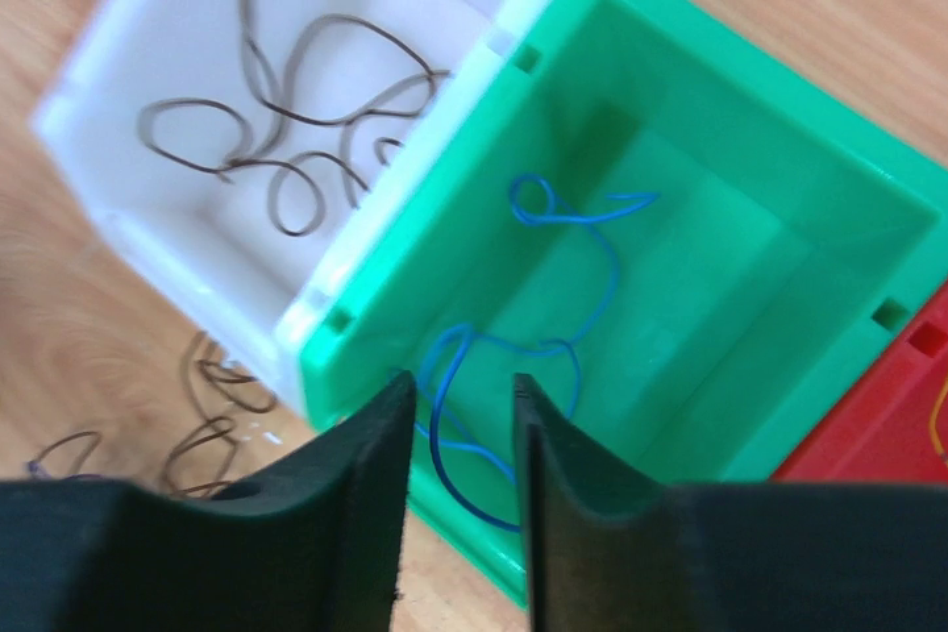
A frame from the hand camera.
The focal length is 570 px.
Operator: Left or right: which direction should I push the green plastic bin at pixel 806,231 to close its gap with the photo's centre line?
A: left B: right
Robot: A
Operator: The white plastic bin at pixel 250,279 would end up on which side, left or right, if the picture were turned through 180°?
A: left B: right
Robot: B
